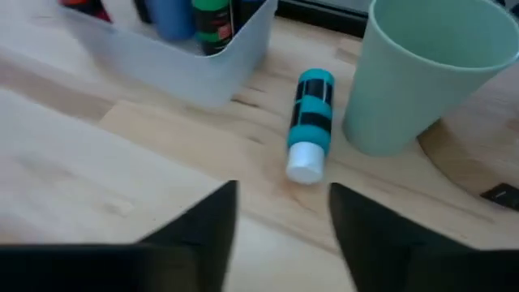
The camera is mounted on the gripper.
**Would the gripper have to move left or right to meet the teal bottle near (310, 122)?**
right

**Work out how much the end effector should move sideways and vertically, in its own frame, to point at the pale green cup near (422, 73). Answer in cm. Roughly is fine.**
right by 8; up by 4

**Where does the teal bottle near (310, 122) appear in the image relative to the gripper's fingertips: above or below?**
above

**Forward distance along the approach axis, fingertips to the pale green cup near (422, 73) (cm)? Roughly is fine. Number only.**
5

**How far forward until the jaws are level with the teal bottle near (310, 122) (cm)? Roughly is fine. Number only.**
10

